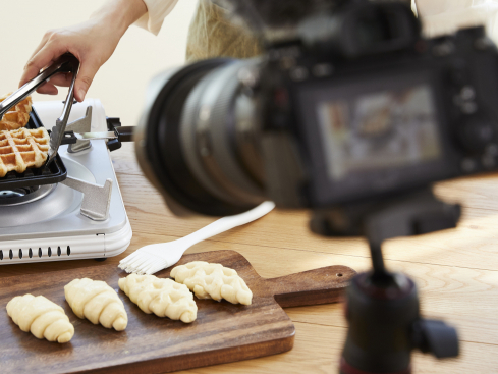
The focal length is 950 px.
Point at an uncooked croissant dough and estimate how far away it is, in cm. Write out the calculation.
Location: (213, 281)
Edge pixels: (172, 269), (253, 295)
Size in the image = √((253 − 172)² + (295 − 269)²) = 85 px
Real size ≈ 8.6 cm
Depth = focal length × real size ÷ size in the image = 950 × 8.6 ÷ 85 = 96.1 cm
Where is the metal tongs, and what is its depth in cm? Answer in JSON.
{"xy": [18, 96], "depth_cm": 104.6}
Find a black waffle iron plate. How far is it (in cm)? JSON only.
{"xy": [11, 176], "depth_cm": 105.8}
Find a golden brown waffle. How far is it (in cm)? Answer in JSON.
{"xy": [4, 152], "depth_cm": 108.9}
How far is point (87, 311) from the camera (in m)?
0.928
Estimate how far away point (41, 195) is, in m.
1.088
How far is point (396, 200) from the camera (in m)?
0.648
